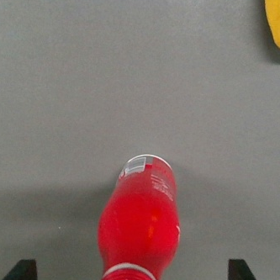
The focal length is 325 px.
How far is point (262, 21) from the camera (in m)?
0.280
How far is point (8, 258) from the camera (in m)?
0.328
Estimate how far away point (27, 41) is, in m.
0.284
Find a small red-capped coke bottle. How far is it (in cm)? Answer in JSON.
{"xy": [137, 242], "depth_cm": 15.6}
